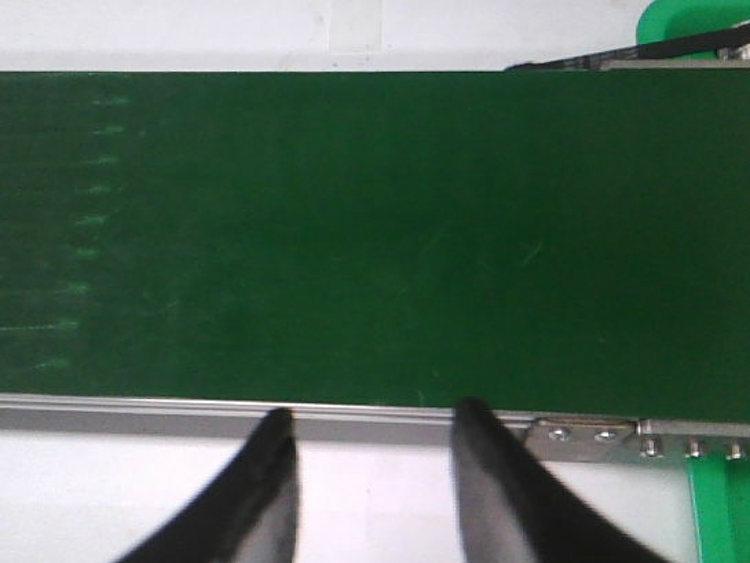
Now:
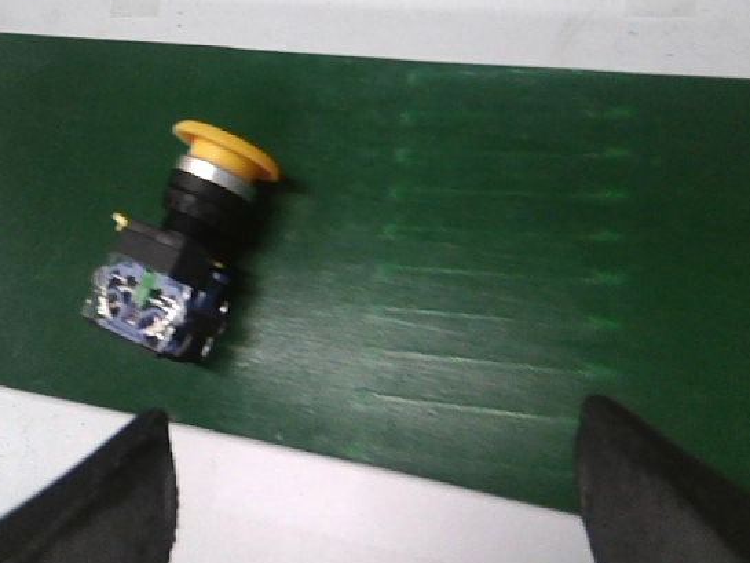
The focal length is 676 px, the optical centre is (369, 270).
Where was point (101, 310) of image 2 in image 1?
out of view
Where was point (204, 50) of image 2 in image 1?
out of view
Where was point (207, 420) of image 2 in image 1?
out of view
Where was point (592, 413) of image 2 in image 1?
on the gripper
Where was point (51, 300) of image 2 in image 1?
out of view
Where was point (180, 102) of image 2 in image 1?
out of view
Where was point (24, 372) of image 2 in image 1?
out of view
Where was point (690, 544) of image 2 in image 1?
on the gripper
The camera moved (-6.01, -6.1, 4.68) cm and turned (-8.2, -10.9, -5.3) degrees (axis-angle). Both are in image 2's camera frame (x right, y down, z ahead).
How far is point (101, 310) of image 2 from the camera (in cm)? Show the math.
Match in image 1: out of view, so can't triangulate
Estimated depth ~ 22.3 cm
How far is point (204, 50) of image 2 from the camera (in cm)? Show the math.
Match in image 1: out of view, so can't triangulate
Estimated depth ~ 28.1 cm
